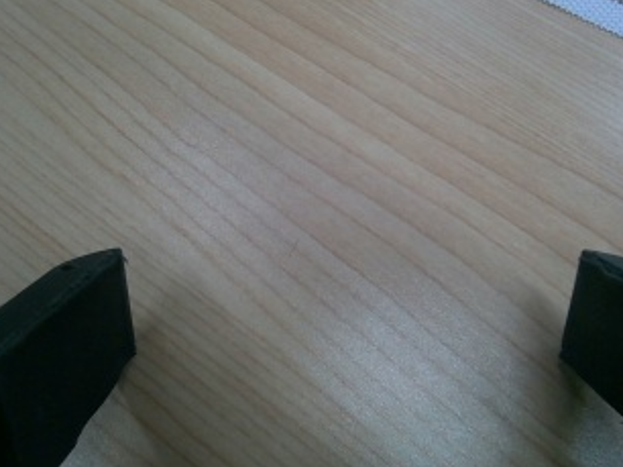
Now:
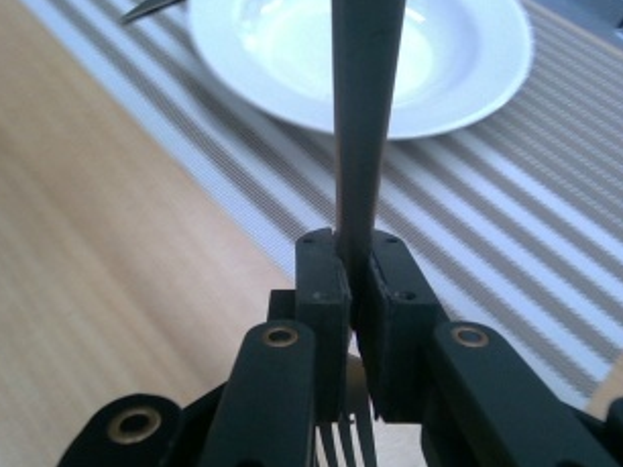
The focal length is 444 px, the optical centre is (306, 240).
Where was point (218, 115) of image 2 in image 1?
out of view
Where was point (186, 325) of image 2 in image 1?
out of view
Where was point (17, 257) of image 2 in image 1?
out of view
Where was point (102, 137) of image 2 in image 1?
out of view
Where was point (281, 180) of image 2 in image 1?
out of view
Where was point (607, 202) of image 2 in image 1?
out of view
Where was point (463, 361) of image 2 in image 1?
on the gripper
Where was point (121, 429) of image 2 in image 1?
on the gripper
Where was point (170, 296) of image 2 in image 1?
out of view
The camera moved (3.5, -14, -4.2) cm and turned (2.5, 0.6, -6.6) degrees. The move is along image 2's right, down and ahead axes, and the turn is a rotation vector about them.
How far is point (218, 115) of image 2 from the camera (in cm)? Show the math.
Match in image 1: out of view, so can't triangulate
Depth ≈ 27.0 cm
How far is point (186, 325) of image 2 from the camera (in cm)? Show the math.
Match in image 1: out of view, so can't triangulate
Depth ≈ 20.7 cm
